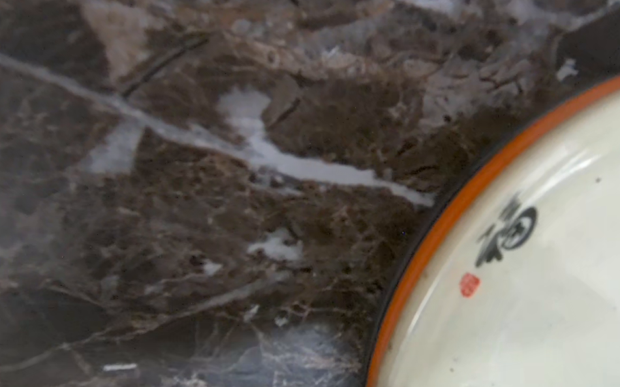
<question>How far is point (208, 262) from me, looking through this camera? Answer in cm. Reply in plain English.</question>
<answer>Point (208, 262) has a depth from the camera of 11 centimetres.</answer>
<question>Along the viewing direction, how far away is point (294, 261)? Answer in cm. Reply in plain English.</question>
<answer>The z-distance from the camera to point (294, 261) is 11 centimetres.</answer>
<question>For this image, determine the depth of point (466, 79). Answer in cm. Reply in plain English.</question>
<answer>From the viewpoint of this photo, point (466, 79) is 10 centimetres away.</answer>
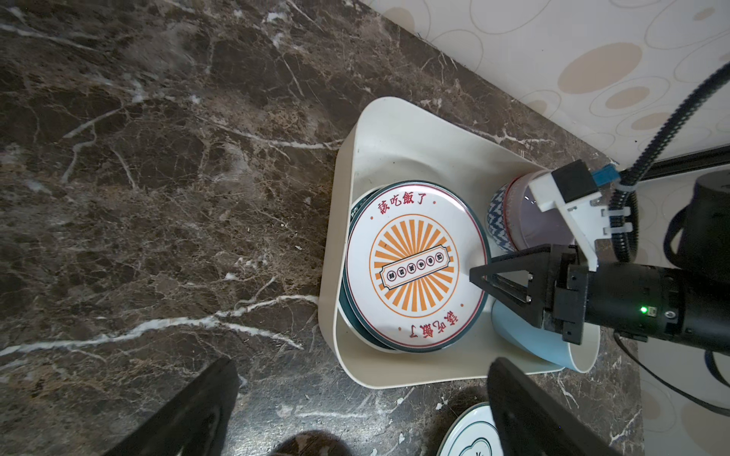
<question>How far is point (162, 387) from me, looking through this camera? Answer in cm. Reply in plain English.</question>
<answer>Point (162, 387) has a depth from the camera of 21 centimetres.</answer>
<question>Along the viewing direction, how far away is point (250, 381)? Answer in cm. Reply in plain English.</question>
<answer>The z-distance from the camera to point (250, 381) is 24 centimetres.</answer>
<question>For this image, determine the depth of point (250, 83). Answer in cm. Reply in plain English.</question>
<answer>From the viewpoint of this photo, point (250, 83) is 27 centimetres away.</answer>
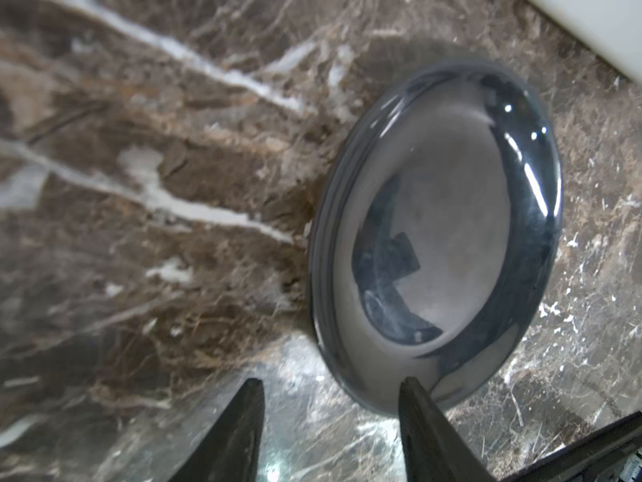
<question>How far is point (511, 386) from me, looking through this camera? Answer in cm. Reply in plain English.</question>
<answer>Point (511, 386) has a depth from the camera of 19 centimetres.</answer>
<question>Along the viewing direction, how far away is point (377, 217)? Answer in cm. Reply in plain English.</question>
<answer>The z-distance from the camera to point (377, 217) is 11 centimetres.</answer>
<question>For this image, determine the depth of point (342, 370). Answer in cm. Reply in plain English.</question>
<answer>From the viewpoint of this photo, point (342, 370) is 12 centimetres away.</answer>
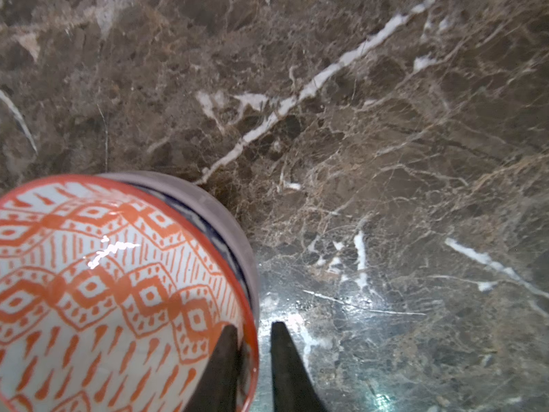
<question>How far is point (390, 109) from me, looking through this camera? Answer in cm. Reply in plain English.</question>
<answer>Point (390, 109) has a depth from the camera of 14 centimetres.</answer>
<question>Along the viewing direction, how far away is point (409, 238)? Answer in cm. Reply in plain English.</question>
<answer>The z-distance from the camera to point (409, 238) is 16 centimetres.</answer>
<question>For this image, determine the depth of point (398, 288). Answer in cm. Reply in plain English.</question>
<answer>From the viewpoint of this photo, point (398, 288) is 17 centimetres away.</answer>
